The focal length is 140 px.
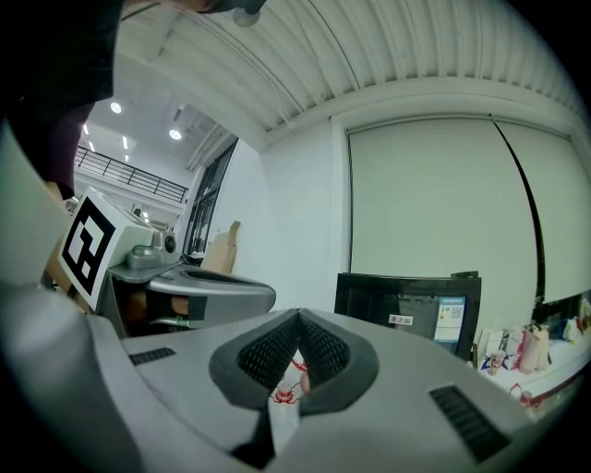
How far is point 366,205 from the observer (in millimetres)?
1066

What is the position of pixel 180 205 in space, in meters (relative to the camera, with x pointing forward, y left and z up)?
(4.588, 4.752, 1.241)

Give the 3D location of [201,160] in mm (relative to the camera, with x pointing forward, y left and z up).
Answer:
(4886, 4165, 3290)

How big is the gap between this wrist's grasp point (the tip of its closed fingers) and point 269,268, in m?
1.195

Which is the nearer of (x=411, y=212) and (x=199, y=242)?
(x=411, y=212)

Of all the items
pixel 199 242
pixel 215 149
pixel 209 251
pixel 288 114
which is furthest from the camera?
pixel 215 149

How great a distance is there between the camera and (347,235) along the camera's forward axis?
1.023 meters

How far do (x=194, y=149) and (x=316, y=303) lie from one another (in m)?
6.891

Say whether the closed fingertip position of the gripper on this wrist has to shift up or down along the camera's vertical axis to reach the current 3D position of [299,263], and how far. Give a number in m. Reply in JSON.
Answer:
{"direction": "down", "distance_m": 0.167}

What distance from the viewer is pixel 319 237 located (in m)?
1.054

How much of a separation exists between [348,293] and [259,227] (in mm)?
1257

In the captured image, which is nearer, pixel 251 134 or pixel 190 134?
pixel 251 134

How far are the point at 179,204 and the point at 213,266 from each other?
5.052m

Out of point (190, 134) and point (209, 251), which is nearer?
point (209, 251)

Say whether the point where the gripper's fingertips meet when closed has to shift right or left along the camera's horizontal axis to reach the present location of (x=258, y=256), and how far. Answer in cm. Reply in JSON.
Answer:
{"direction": "left", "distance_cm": 39.5}

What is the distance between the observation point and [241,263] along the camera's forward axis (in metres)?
1.477

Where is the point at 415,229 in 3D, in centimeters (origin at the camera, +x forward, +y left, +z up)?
(82.9, -84.2, 4.8)

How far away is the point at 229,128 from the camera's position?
4.640 ft

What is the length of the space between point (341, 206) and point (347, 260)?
40.2 centimetres

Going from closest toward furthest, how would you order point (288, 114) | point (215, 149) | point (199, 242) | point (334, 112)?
point (334, 112), point (288, 114), point (199, 242), point (215, 149)

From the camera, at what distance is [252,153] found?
6.829ft

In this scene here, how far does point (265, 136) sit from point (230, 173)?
1.063 meters

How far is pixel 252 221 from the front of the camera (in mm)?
1567

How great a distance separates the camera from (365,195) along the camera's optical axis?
1.088 meters

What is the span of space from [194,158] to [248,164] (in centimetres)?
515.0

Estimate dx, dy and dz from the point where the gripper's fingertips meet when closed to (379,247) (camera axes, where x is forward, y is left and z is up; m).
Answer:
(0.836, -0.613, -0.028)

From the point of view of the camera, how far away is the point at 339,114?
3.979 ft
